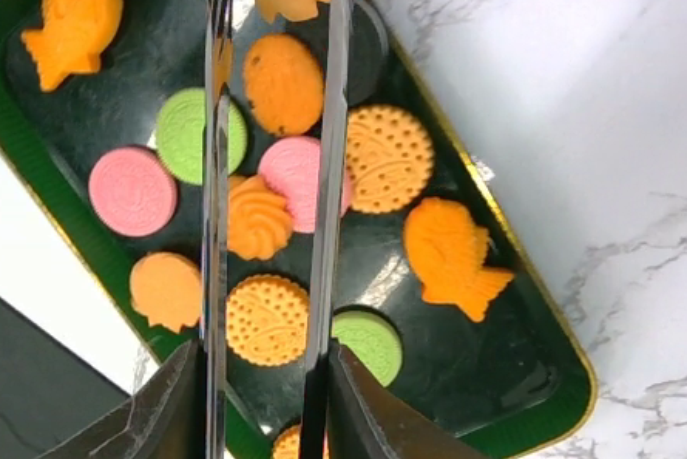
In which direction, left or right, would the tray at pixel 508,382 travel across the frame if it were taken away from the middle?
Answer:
Right
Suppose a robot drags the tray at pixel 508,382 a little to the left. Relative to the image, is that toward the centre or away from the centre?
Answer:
Toward the centre
